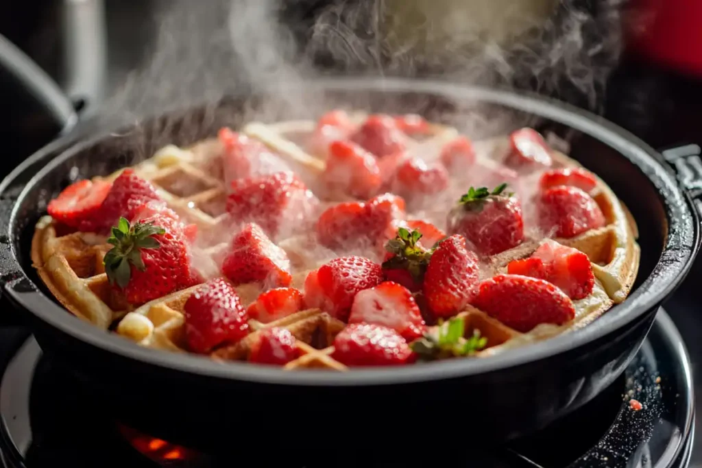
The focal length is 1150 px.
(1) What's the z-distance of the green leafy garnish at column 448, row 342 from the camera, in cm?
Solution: 33.3
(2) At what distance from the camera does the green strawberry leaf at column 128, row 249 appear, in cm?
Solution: 37.0
